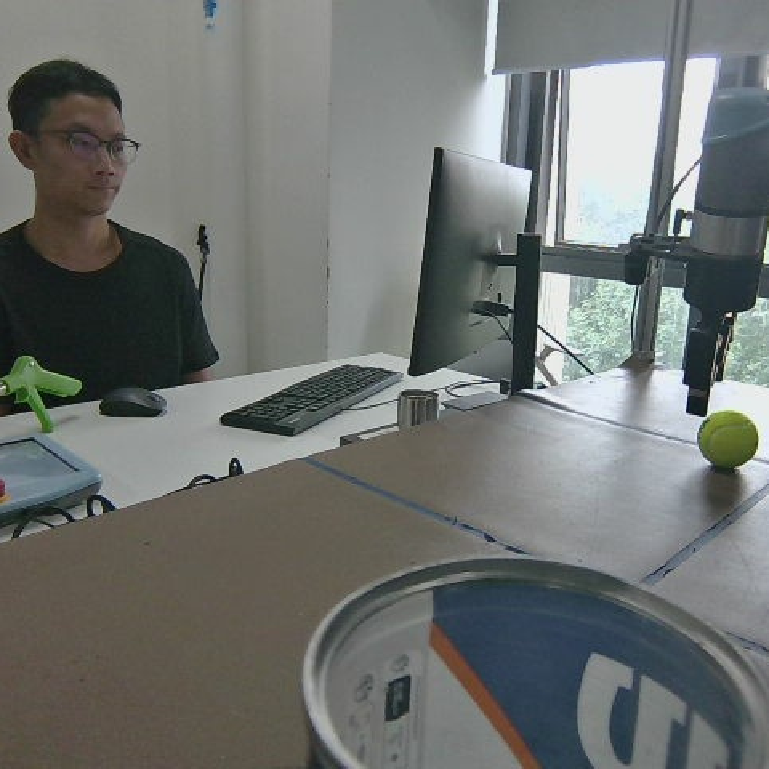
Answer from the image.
### If I'm looking through this camera, how far away is the ball near column 728, row 436? A rough figure will do. Say it as you would aloud.
Eighty-three centimetres

### Do you know how wide the ball near column 728, row 436 is? A rough figure will do. Say it as you would aloud.
Six centimetres

